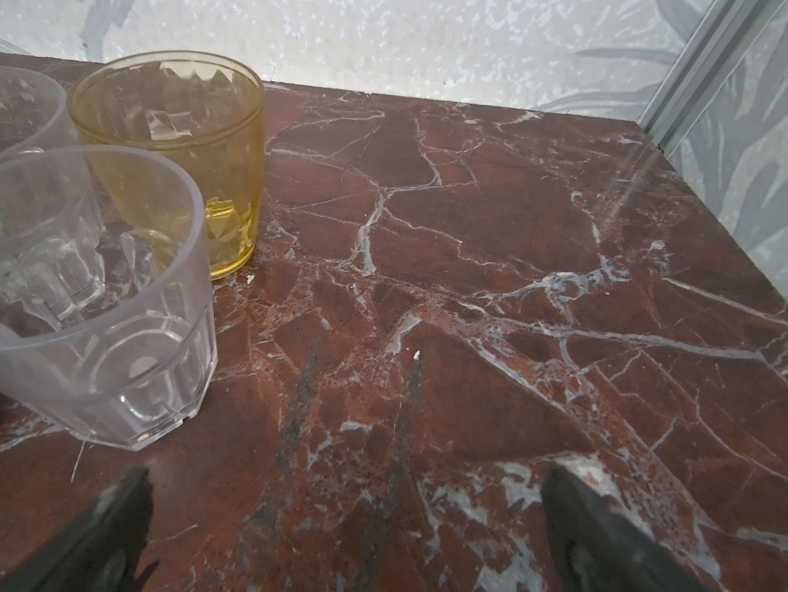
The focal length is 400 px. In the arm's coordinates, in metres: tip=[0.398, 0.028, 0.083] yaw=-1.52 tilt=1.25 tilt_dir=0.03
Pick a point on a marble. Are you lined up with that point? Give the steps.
Marble: pixel (492, 309)
Going straight down, the gripper lands at: (323, 559)
Error right in the image ≈ 0.095 m
Error up in the image ≈ 0.112 m
Image right, in the arm's axes = (cos(yaw), sin(yaw)) = (cos(-1.52), sin(-1.52)) = (0.051, -0.999)
Image up, in the arm's axes = (-sin(yaw), cos(yaw)) = (0.999, 0.051)
Move = error right · image right + error up · image up = 0.095 · (0.051, -0.999) + 0.112 · (0.999, 0.051) = (0.117, -0.089) m
Target = tip + move = (0.398, 0.028) + (0.117, -0.089) = (0.515, -0.061) m
Length of the move = √(0.117² + (-0.089)²) = 0.147 m
Lined up (within 0.02 m)? 0.147 ≥ 0.02, so no
